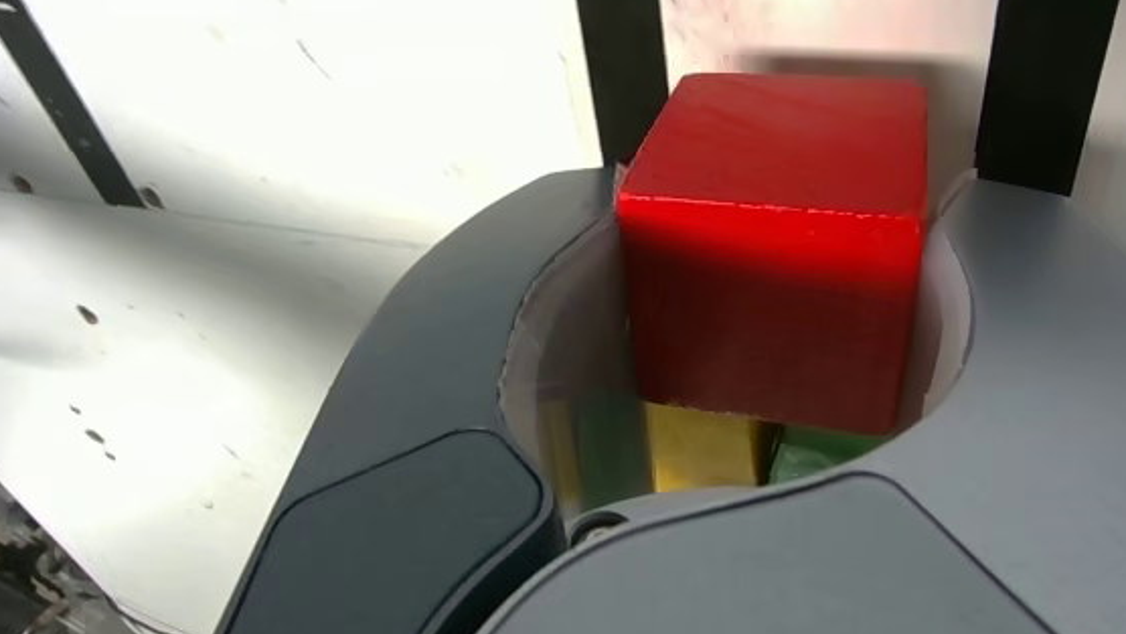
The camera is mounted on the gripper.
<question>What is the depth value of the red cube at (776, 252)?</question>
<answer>0.102 meters</answer>
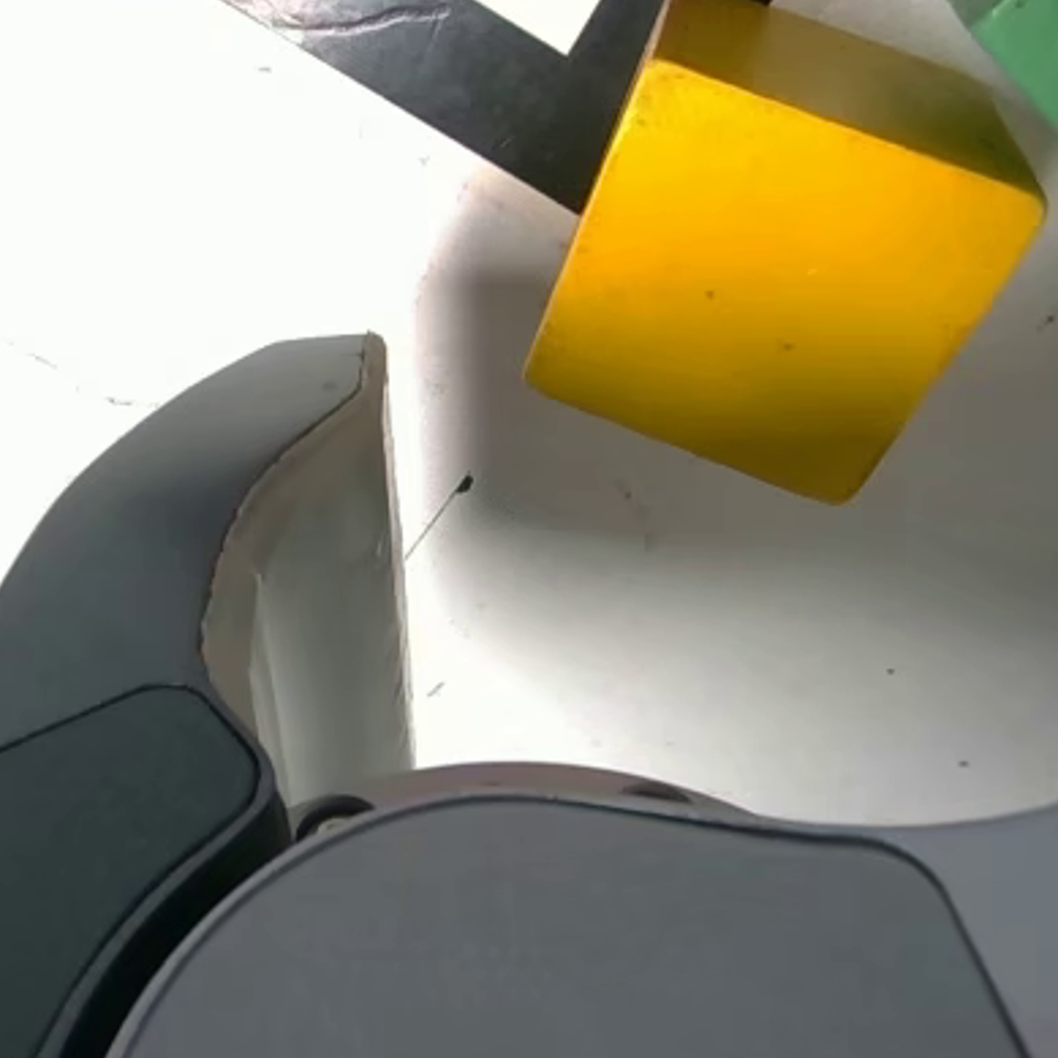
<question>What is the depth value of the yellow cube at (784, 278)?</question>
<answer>0.108 meters</answer>
